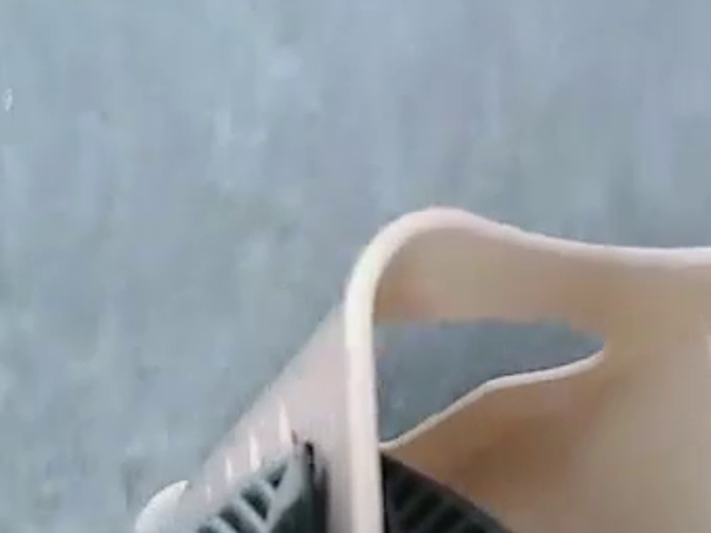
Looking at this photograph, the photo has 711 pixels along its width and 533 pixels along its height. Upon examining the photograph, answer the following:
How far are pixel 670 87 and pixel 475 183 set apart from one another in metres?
0.076

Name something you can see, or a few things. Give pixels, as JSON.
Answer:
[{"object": "basket", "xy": [607, 429]}]

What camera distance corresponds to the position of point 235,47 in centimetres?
31.6

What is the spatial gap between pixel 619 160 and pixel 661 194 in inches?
0.70

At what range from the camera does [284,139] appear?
309mm

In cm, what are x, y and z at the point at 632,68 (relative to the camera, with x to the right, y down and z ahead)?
(9.3, -6.7, 32.3)

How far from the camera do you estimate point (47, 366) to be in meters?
0.278

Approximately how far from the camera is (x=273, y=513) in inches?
4.46

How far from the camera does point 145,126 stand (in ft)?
1.000

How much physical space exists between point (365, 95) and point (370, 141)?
16mm

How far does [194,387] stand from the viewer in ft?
0.932

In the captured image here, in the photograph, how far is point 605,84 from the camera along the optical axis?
0.321 meters

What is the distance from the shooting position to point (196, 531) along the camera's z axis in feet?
0.357

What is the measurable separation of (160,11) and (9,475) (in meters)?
0.151

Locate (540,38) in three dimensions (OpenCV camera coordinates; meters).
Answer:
(0.062, -0.076, 0.323)
